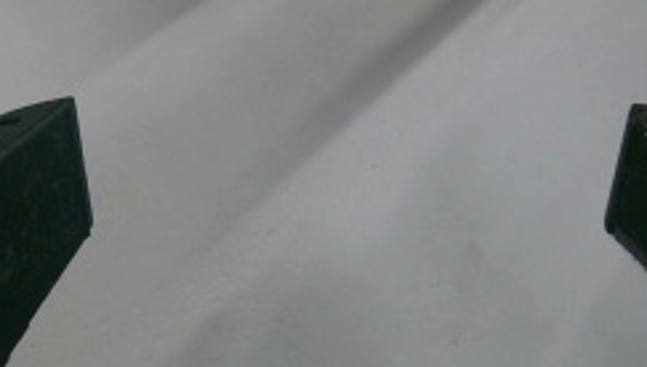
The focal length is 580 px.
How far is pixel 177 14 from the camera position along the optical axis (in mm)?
187

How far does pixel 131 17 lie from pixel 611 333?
0.17 m

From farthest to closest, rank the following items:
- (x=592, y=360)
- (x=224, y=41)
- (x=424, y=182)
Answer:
(x=224, y=41) > (x=424, y=182) > (x=592, y=360)

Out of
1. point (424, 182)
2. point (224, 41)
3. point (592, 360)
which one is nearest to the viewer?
point (592, 360)

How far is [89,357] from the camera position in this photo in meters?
0.13

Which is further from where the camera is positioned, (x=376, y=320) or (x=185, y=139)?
(x=185, y=139)

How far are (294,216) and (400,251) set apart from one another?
0.094 feet

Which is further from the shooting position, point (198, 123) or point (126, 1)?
point (126, 1)

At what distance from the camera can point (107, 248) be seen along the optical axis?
147 mm

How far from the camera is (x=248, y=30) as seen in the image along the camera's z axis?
183mm

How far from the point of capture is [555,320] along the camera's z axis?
0.450 ft

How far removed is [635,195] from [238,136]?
0.346ft

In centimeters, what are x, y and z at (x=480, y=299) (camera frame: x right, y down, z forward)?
(3.7, 2.7, 14.0)

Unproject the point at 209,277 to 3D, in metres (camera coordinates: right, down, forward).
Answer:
(-0.028, 0.023, 0.143)

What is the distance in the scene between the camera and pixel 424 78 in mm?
173

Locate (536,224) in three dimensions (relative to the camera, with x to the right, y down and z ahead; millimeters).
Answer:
(54, 10, 149)

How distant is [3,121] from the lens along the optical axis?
0.09 m

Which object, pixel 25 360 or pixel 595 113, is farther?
pixel 595 113

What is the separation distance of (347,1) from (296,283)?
98 millimetres

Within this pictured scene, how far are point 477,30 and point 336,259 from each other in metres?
0.09

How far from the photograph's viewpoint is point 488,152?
160 mm

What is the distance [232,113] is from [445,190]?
0.06 m

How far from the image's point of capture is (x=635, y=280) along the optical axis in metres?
0.14
